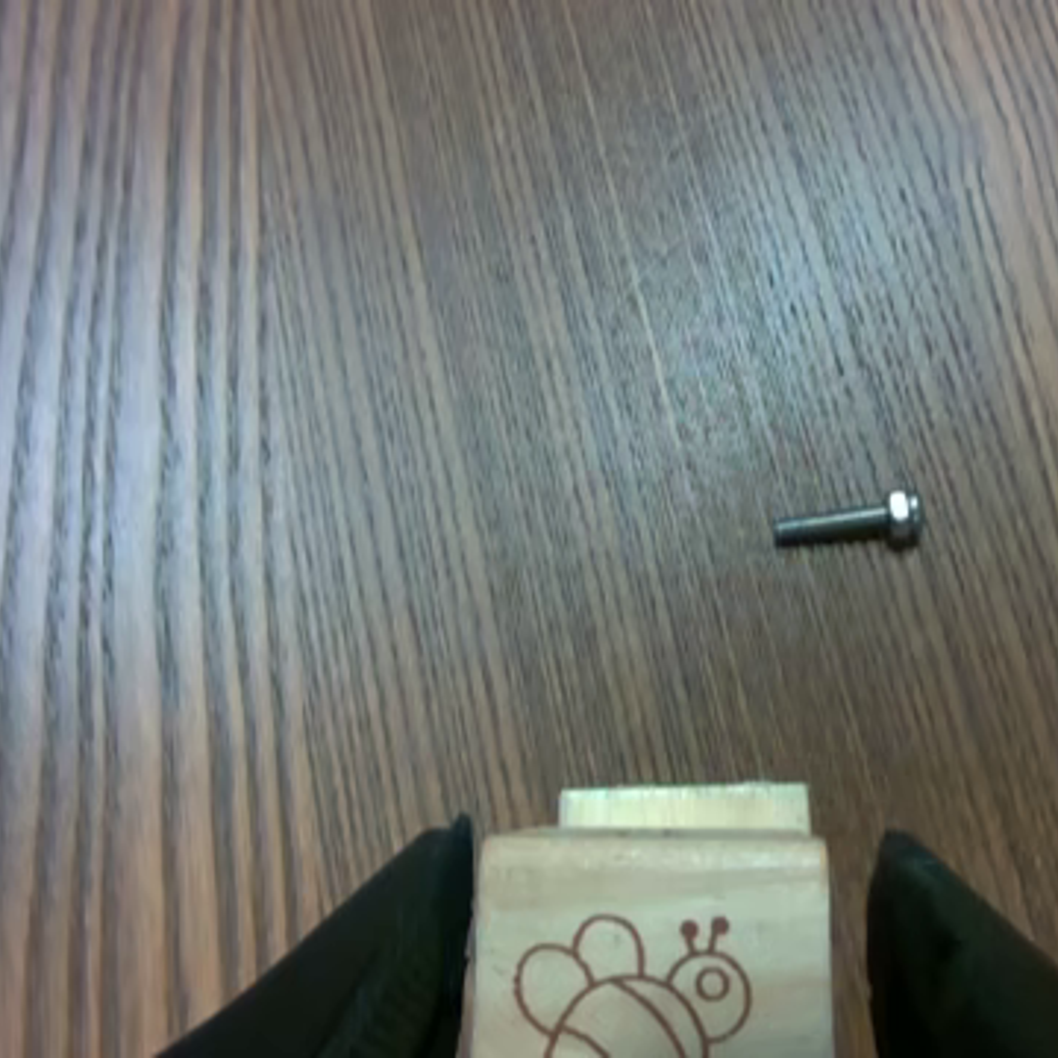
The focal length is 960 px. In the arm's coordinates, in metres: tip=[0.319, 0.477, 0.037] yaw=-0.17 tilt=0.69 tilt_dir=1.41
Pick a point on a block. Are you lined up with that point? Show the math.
Block: at (650, 927)
Where the gripper would land if lowered vertically: (667, 875)
Error right in the image ≈ -0.001 m
Error up in the image ≈ -0.002 m
Image right, in the arm's axes = (cos(yaw), sin(yaw)) = (cos(-0.17), sin(-0.17)) = (0.986, -0.169)
Image up, in the arm's axes = (-sin(yaw), cos(yaw)) = (0.169, 0.986)
Move = error right × image right + error up × image up = -0.001 × (0.986, -0.169) + (-0.002) × (0.169, 0.986) = (-0.001, -0.002) m
New position = tip + move = (0.319, 0.477) + (-0.001, -0.002) = (0.318, 0.475) m
Distance to move = √((-0.001)² + (-0.002)²) = 0.002 m
Lined up (within 0.02 m)? 0.002 < 0.02, so yes
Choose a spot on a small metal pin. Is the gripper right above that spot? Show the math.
Small metal pin: at (891, 524)
Where the gripper would land if lowered vertically: (667, 875)
Error right in the image ≈ 0.033 m
Error up in the image ≈ 0.047 m
Image right, in the arm's axes = (cos(yaw), sin(yaw)) = (cos(-0.17), sin(-0.17)) = (0.986, -0.169)
Image up, in the arm's axes = (-sin(yaw), cos(yaw)) = (0.169, 0.986)
Move = error right × image right + error up × image up = 0.033 × (0.986, -0.169) + 0.047 × (0.169, 0.986) = (0.040, 0.041) m
New position = tip + move = (0.319, 0.477) + (0.040, 0.041) = (0.359, 0.518) m
Distance to move = √(0.040² + 0.041²) = 0.057 m
Lined up (within 0.02 m)? 0.057 ≥ 0.02, so no
